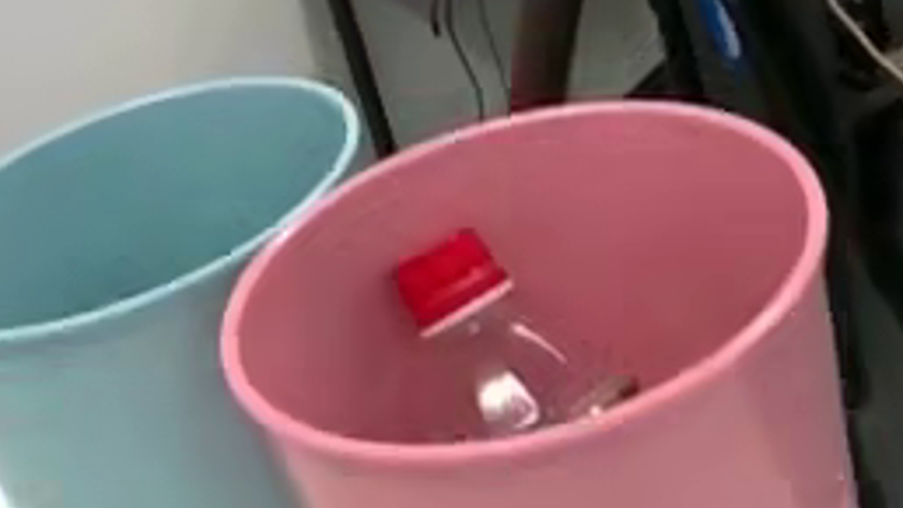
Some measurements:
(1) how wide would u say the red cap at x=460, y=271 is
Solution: 2.1 cm.
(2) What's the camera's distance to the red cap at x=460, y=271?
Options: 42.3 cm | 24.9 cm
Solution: 42.3 cm
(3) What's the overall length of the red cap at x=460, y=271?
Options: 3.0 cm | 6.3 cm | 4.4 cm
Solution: 3.0 cm
